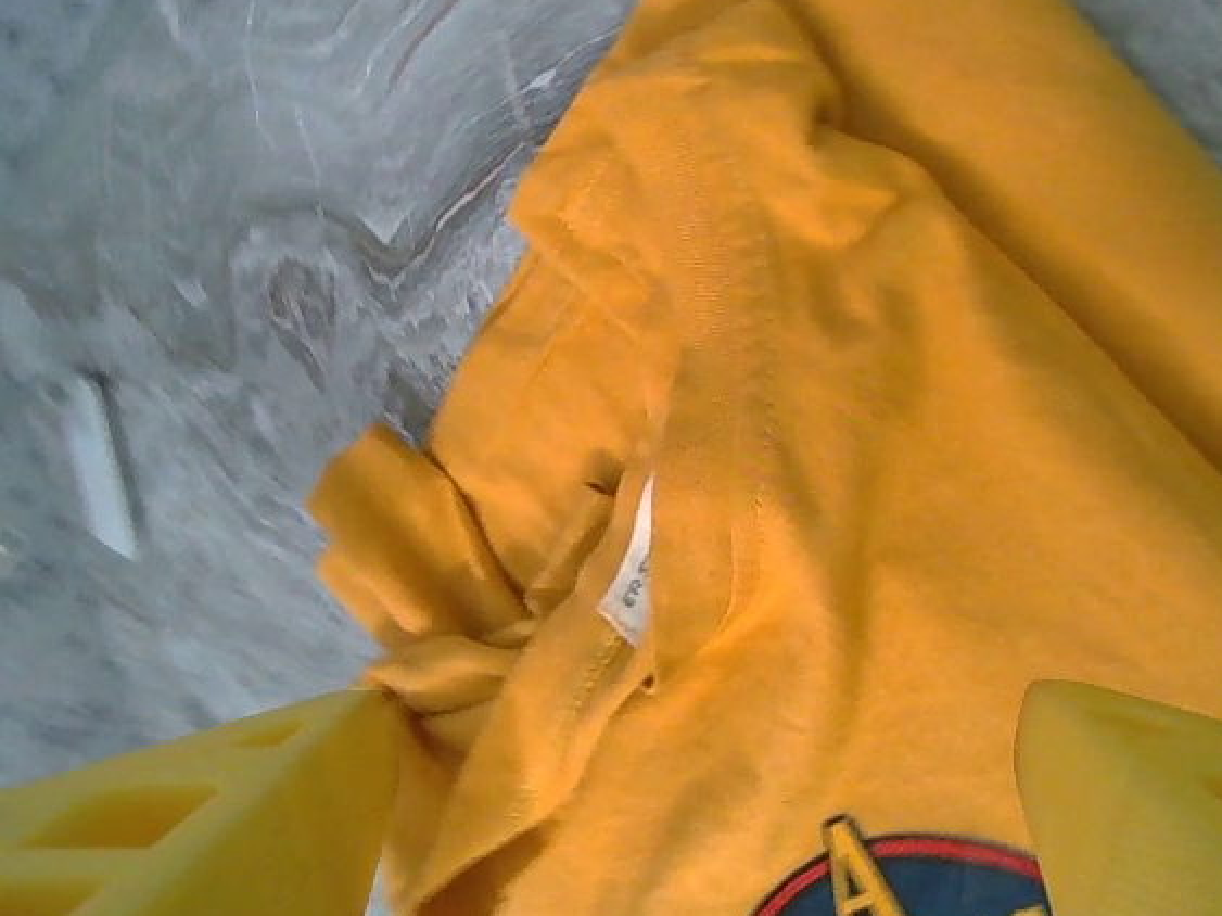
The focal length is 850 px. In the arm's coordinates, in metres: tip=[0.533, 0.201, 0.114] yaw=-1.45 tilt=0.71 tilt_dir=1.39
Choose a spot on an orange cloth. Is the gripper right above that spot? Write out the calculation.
Orange cloth: pixel (990, 404)
Where the gripper would land: (972, 522)
Gap right in the picture ≈ 0.003 m
Gap up in the picture ≈ 0.022 m
Picture right, in the arm's axes = (cos(yaw), sin(yaw)) = (cos(-1.45), sin(-1.45)) = (0.121, -0.993)
Picture up, in the arm's axes = (-sin(yaw), cos(yaw)) = (0.993, 0.121)
Move = gap right × picture right + gap up × picture up = 0.003 × (0.121, -0.993) + 0.022 × (0.993, 0.121) = (0.022, 0.000) m
New position = tip + move = (0.533, 0.201) + (0.022, 0.000) = (0.555, 0.201) m
Length of the move = √(0.022² + 0.000²) = 0.022 m
Lined up (within 0.02 m)? 0.022 ≥ 0.02, so no
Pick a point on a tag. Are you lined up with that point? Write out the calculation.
Tag: pixel (624, 606)
Where the gripper would land: (972, 522)
Gap right in the picture ≈ -0.072 m
Gap up in the picture ≈ -0.033 m
Picture right, in the arm's axes = (cos(yaw), sin(yaw)) = (cos(-1.45), sin(-1.45)) = (0.121, -0.993)
Picture up, in the arm's axes = (-sin(yaw), cos(yaw)) = (0.993, 0.121)
Move = gap right × picture right + gap up × picture up = -0.072 × (0.121, -0.993) + (-0.033) × (0.993, 0.121) = (-0.041, 0.068) m
New position = tip + move = (0.533, 0.201) + (-0.041, 0.068) = (0.492, 0.269) m
Length of the move = √((-0.041)² + 0.068²) = 0.079 m
Lined up (within 0.02 m)? 0.079 ≥ 0.02, so no
